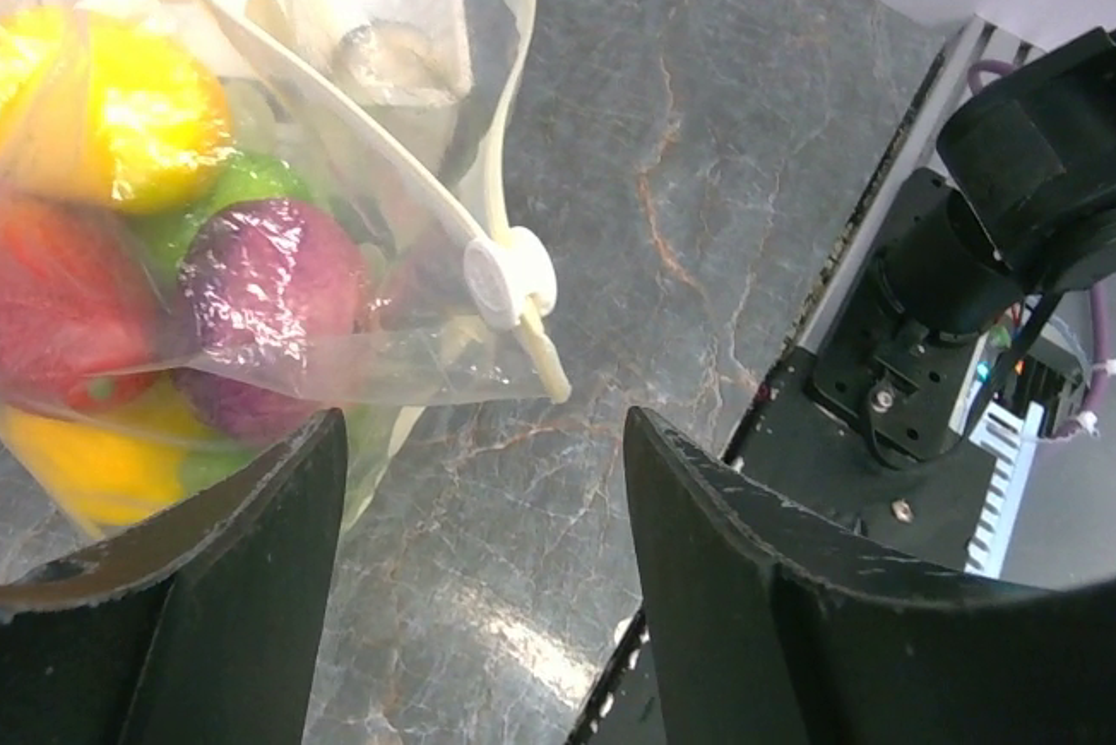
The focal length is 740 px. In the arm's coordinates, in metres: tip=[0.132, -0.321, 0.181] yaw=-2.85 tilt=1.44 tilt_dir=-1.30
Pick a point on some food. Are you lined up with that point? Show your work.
Food: at (101, 266)
Spot straight below the gripper: (422, 609)
Gap right in the image ≈ -0.102 m
Gap up in the image ≈ 0.062 m
Image right, in the arm's axes = (cos(yaw), sin(yaw)) = (cos(-2.85), sin(-2.85)) = (-0.958, -0.287)
Image up, in the arm's axes = (-sin(yaw), cos(yaw)) = (0.287, -0.958)
Move = gap right · image right + gap up · image up = -0.102 · (-0.958, -0.287) + 0.062 · (0.287, -0.958) = (0.116, -0.030) m
New position = tip + move = (0.132, -0.321) + (0.116, -0.030) = (0.248, -0.351) m
Distance to move = √(0.116² + (-0.030)²) = 0.120 m
Lined up (within 0.02 m)? 0.120 ≥ 0.02, so no
